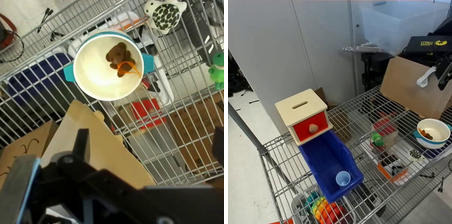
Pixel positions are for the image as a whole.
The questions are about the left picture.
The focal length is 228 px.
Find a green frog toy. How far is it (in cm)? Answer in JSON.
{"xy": [222, 69], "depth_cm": 42.9}
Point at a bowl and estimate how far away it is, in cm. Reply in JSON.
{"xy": [91, 69], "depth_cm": 43.6}
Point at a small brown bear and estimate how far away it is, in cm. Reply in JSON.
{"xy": [118, 56], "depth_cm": 41.5}
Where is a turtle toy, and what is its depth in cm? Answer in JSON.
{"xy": [164, 17], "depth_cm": 38.3}
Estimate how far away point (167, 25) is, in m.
0.39
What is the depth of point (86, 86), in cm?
43.1
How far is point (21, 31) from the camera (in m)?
1.09
